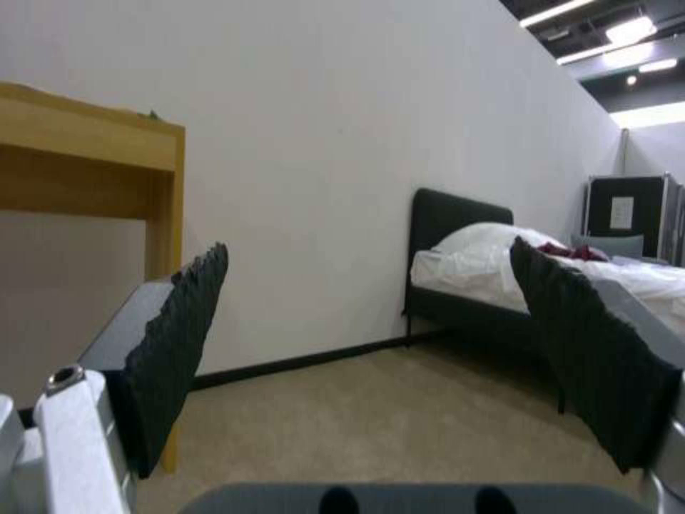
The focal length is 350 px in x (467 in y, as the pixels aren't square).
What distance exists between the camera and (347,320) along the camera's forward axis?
209.1 centimetres

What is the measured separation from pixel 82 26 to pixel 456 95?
228.9 centimetres

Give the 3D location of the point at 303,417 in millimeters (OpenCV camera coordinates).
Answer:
(-161, 493, 1441)

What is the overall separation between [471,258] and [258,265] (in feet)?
4.231

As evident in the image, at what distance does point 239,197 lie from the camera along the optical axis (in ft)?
5.372

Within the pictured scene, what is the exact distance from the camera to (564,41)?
6.449 meters

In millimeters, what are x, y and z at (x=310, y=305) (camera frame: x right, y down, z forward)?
(-178, 195, 1920)

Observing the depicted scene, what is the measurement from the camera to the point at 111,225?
1352 mm

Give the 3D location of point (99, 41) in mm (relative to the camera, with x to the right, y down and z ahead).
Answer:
(-888, -597, 1265)

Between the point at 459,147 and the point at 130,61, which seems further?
the point at 459,147

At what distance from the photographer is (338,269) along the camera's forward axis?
6.679 feet

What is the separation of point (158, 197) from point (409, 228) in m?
1.645

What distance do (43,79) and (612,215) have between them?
17.333 feet

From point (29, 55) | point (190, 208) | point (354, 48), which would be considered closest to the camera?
point (29, 55)

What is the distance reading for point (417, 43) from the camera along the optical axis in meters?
2.321

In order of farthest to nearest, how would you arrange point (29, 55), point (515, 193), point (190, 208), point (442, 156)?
point (515, 193) > point (442, 156) > point (190, 208) > point (29, 55)

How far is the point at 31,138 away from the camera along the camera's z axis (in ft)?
2.880

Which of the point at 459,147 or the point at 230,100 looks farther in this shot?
the point at 459,147

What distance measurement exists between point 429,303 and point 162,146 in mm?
1756

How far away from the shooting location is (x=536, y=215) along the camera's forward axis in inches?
143.50

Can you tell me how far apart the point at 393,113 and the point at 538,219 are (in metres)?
2.294

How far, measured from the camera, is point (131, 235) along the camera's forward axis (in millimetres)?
1395
